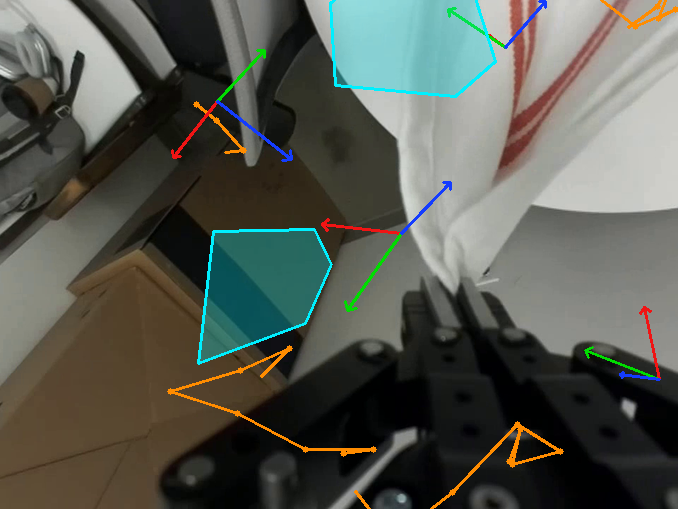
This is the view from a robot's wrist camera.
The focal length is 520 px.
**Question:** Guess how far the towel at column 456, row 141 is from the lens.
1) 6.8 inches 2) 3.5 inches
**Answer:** 1) 6.8 inches

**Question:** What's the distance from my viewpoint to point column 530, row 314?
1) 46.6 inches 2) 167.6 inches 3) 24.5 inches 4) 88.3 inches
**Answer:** 1) 46.6 inches

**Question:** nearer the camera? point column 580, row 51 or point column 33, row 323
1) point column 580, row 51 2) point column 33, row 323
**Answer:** 1) point column 580, row 51

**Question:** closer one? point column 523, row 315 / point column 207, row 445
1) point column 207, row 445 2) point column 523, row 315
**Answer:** 1) point column 207, row 445

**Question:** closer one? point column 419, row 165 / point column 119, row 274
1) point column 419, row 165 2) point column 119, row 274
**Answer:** 1) point column 419, row 165

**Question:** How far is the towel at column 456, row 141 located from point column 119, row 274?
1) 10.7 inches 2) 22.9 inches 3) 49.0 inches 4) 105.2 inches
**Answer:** 3) 49.0 inches

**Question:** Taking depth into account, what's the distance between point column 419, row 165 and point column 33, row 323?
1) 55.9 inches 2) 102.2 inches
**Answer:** 1) 55.9 inches

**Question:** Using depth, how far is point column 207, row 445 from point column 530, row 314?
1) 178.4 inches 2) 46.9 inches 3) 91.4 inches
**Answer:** 2) 46.9 inches

